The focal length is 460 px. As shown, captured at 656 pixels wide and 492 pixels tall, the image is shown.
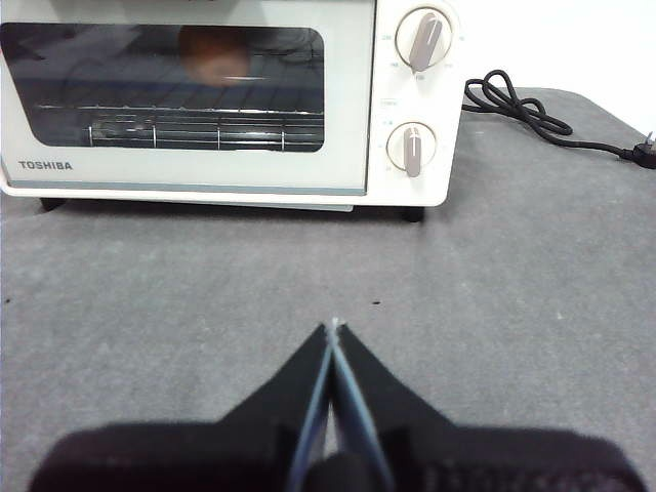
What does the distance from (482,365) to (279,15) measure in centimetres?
25.1

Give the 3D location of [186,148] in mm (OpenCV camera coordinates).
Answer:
(-114, -73, 352)

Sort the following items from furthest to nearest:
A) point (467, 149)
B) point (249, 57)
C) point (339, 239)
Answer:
point (467, 149), point (339, 239), point (249, 57)

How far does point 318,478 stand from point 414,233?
0.31 meters

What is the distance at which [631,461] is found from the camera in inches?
8.91

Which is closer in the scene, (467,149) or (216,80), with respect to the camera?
(216,80)

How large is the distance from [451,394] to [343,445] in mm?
168

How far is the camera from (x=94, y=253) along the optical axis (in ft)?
1.15

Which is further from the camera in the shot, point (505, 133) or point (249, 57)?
point (505, 133)

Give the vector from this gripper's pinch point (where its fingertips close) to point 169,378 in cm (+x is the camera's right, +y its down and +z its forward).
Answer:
(-9.3, 4.9, 12.5)

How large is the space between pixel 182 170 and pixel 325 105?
123 mm

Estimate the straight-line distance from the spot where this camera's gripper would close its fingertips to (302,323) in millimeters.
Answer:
167

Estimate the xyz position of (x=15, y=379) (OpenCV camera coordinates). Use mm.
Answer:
(-176, 74, 254)

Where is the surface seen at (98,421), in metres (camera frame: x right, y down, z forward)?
(-0.120, 0.090, 0.236)

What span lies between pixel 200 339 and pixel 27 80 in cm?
22.4

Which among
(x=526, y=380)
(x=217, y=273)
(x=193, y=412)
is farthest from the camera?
(x=217, y=273)

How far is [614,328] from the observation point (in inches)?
11.94

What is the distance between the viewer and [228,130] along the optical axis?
0.34 m

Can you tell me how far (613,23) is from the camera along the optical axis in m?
0.69

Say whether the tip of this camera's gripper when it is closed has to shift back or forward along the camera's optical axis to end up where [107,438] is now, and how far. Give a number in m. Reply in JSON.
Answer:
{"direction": "back", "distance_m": 0.079}

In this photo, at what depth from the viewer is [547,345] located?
289 mm

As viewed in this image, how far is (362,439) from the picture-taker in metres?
0.09

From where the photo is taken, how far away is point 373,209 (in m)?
0.42

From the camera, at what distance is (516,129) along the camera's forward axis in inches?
23.46

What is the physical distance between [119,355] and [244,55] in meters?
0.21

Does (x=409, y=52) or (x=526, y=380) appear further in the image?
(x=409, y=52)

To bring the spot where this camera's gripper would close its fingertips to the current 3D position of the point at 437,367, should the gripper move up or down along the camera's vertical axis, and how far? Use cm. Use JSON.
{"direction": "down", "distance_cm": 4.6}
